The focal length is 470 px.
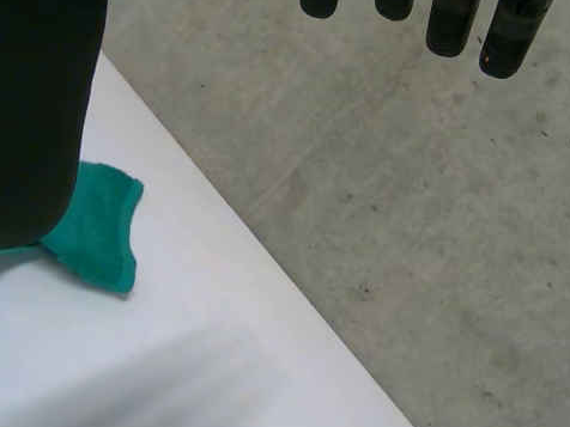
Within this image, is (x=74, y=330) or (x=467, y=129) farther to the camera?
(x=467, y=129)

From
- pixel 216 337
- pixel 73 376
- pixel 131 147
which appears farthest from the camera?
pixel 131 147

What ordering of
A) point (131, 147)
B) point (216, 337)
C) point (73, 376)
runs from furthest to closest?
point (131, 147), point (216, 337), point (73, 376)

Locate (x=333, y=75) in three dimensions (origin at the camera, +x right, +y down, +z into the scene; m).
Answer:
(0.072, -0.203, 0.681)

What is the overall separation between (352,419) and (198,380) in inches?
8.72

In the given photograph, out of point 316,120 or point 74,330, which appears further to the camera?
point 316,120

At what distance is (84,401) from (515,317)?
499mm

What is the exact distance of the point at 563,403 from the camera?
57.5 cm

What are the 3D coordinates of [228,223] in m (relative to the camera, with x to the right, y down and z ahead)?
(-0.085, 0.013, 0.715)

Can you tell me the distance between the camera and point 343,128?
67.8cm

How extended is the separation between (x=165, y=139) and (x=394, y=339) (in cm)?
47.3

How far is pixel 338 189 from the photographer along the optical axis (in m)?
0.69

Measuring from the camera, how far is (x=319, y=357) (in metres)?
0.61

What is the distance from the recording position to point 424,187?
0.63 meters

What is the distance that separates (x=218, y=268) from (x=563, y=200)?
0.43 m

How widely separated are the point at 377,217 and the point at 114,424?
0.43 meters

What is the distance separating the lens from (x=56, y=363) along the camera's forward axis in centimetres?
35.2

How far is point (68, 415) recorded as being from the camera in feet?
1.09

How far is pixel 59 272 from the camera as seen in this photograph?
1.351ft

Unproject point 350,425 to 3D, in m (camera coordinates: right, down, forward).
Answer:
(0.075, 0.242, 0.551)

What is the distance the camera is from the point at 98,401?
0.35 metres

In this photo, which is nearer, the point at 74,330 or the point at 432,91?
the point at 74,330

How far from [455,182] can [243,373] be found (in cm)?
35.9
